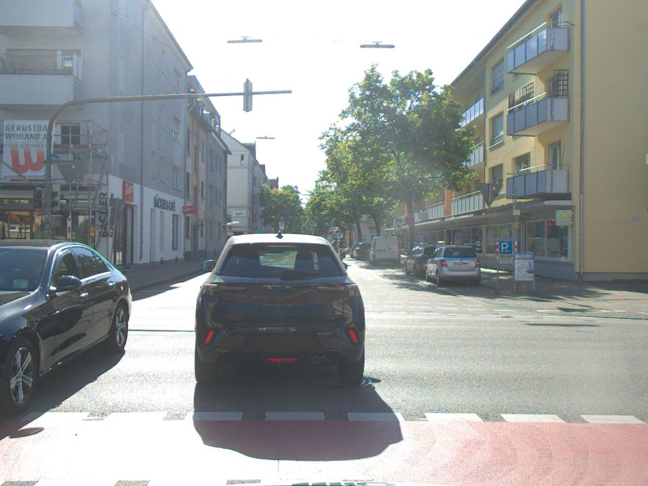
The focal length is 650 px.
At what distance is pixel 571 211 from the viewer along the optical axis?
1045 inches

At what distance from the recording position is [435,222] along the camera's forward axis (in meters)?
51.4

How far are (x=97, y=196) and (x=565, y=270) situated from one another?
762 inches

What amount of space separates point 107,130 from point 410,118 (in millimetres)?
14175

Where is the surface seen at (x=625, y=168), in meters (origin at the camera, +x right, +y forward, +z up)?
(12.06, 26.47, 2.84)

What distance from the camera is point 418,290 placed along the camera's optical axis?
72.0ft

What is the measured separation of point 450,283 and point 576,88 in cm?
904

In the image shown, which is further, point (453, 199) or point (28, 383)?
point (453, 199)

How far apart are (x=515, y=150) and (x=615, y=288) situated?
1315 centimetres

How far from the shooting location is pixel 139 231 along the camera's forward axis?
3035 cm

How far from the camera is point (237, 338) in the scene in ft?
20.8

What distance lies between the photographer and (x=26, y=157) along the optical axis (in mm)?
23244

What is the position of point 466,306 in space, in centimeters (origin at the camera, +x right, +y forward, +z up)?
(357, 1646, -152)

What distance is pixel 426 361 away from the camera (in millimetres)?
8209

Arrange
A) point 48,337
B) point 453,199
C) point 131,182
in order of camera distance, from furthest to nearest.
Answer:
point 453,199 > point 131,182 > point 48,337

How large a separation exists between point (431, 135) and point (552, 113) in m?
6.51

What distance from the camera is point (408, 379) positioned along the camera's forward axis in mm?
7180

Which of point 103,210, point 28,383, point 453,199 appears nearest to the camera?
point 28,383

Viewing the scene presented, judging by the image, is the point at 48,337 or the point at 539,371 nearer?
the point at 48,337

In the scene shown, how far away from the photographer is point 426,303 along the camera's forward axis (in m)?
17.1

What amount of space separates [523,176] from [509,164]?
590cm

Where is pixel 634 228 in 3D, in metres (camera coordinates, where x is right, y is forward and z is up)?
(12.44, 26.50, 0.57)

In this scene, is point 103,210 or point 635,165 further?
point 635,165
